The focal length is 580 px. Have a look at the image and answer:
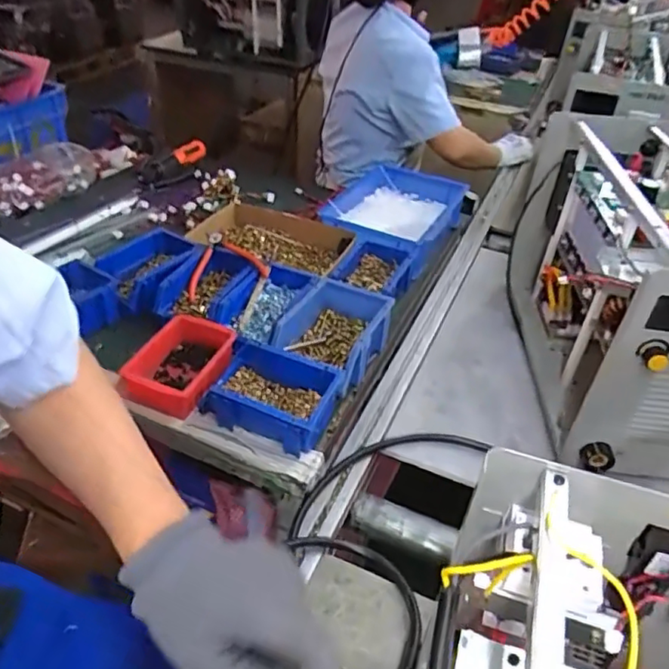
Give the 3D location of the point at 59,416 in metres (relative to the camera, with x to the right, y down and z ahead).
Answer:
(-0.181, 0.054, 0.383)

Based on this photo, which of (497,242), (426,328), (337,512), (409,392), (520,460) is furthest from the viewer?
(497,242)

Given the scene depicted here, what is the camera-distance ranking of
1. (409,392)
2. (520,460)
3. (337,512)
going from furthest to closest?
1. (409,392)
2. (337,512)
3. (520,460)

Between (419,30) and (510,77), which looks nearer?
(419,30)

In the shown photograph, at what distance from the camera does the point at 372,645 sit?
0.57 m

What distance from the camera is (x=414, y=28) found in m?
1.34

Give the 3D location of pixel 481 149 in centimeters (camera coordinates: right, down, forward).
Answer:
(34.2, -43.2, 135.5)

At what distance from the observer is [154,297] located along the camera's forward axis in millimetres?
867

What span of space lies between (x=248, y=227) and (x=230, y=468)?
52.3 cm

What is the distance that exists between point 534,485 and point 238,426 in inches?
17.42

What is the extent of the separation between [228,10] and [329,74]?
76.4 cm

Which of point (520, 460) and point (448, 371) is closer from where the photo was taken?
point (520, 460)

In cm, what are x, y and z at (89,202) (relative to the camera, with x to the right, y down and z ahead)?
(-49.5, -26.6, 117.5)

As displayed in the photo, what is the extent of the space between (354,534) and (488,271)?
617 millimetres

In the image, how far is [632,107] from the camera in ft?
3.60

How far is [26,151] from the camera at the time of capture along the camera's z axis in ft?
4.03

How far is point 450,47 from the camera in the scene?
6.850 ft

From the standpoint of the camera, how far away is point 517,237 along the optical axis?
1.06 metres

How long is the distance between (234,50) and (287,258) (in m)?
1.41

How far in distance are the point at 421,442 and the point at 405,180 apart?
0.65m

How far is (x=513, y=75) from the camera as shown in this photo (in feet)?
6.63

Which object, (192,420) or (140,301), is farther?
(140,301)

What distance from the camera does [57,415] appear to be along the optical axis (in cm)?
38.4
